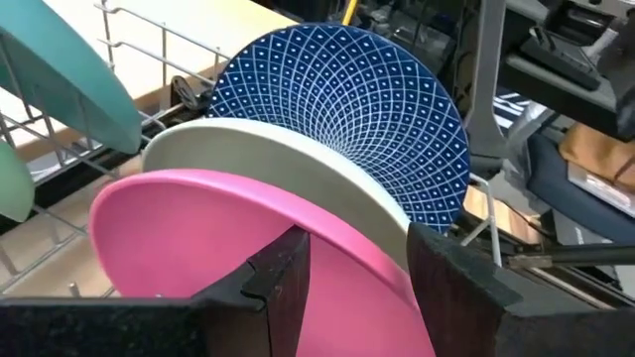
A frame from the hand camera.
What depth would a depth sensor at the camera report for the spot at (224, 19)?
(A) 18.6 in
(B) 31.9 in
(C) 93.5 in
(D) 54.6 in
Answer: B
How far apart are the spot at (22, 18) and the spot at (19, 246) in real space, point to point?
(A) 8.3 in
(B) 4.0 in
(C) 17.3 in
Answer: A
How far does the camera sit from the spot at (371, 337)?
(A) 3.9 in
(B) 6.1 in
Answer: B
